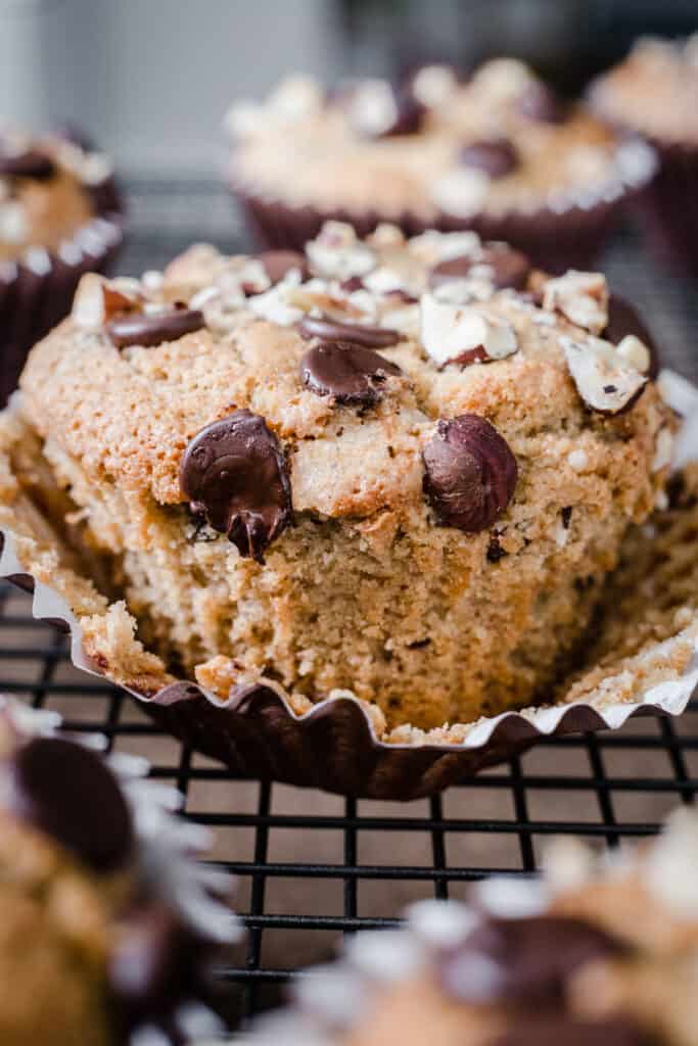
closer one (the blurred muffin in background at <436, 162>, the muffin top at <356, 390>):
the muffin top
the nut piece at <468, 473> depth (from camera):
18.3 centimeters
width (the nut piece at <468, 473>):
1.2 centimeters
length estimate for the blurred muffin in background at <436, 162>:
7.3 centimeters
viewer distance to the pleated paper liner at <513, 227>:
30.0 centimeters
